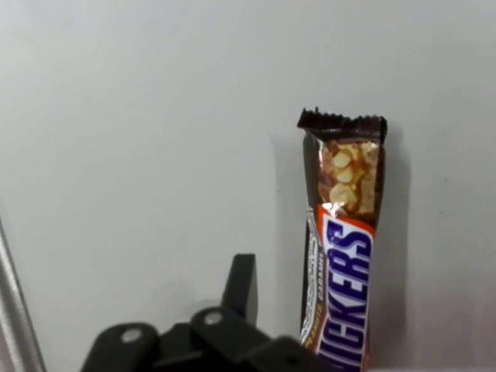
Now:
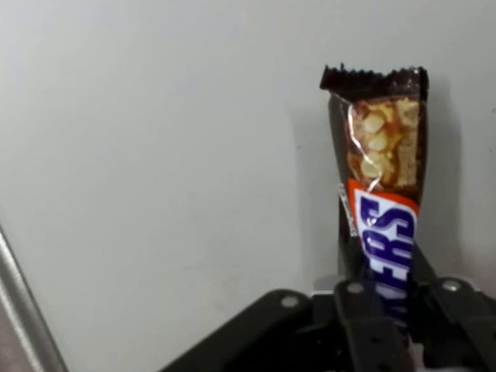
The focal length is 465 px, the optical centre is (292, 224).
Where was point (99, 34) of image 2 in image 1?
[114, 75]
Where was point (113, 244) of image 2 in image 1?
[103, 256]
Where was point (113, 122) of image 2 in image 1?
[117, 150]
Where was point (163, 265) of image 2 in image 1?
[146, 279]
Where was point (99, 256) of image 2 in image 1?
[89, 266]
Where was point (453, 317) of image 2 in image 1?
on the gripper
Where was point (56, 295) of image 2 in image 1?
[45, 298]
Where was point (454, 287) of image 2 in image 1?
on the gripper
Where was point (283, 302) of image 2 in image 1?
on the gripper
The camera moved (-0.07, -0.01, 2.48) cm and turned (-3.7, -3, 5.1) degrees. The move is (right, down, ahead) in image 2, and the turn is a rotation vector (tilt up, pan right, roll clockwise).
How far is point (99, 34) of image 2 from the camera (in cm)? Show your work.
Match in image 1: (114, 75)
Lens distortion: small
Without the rotation = (114, 75) rotated by (3.7, 3, -5.1) degrees = (124, 60)
Shift in y = 60 - 34 = 26 px
Pixels from centre = 60 - 224 = -164 px
Depth = (focal length * move down - pixels from centre * move ahead) / shift = (465 * (-0.01) - (-164) * 2.48) / 26 = (-4.65 - (-406.72)) / 26 = 402.07 / 26 = 15.5 cm
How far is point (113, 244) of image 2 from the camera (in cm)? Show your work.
Match in image 1: (103, 256)
Lens distortion: small
Without the rotation = (103, 256) rotated by (3.7, 3, -5.1) degrees = (134, 241)
Shift in x = 134 - 113 = 21 px
Pixels from centre = 134 - 292 = -158 px
Depth = (focal length * move right - pixels from centre * move ahead) / shift = (465 * (-0.07) - (-158) * 2.48) / 21 = (-32.55 - (-391.84)) / 21 = 359.29 / 21 = 17.1 cm
